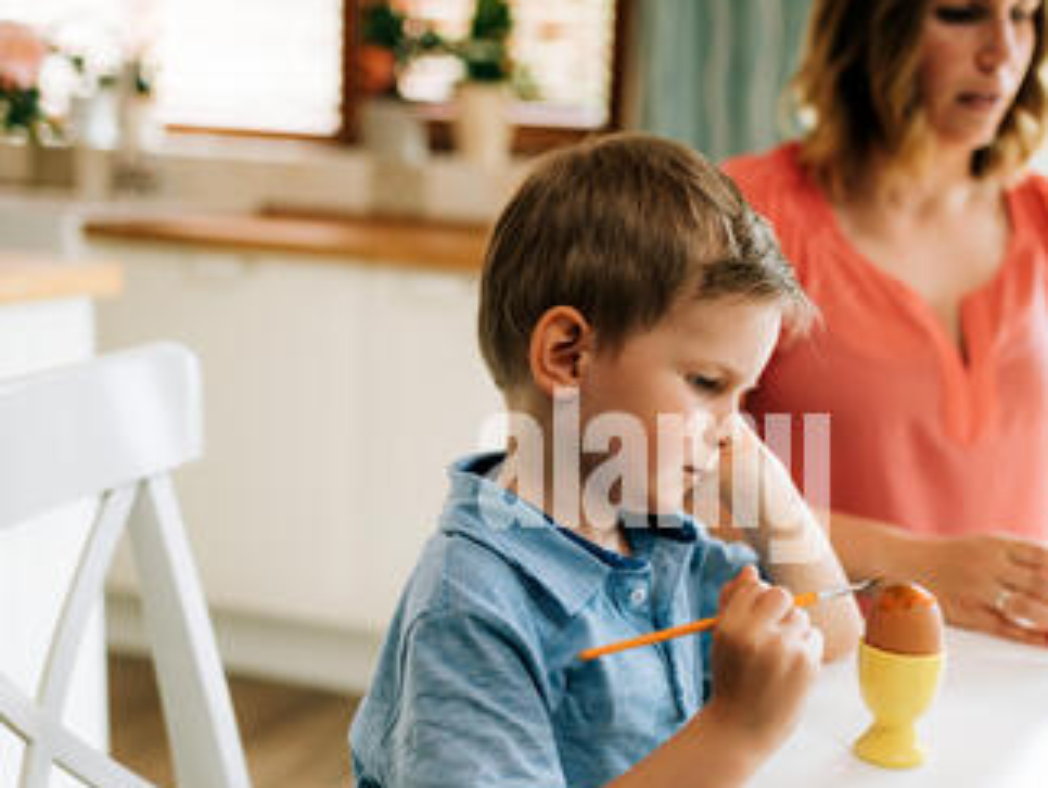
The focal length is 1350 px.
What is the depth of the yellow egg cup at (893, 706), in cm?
81.7
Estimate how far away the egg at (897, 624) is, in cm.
81.4
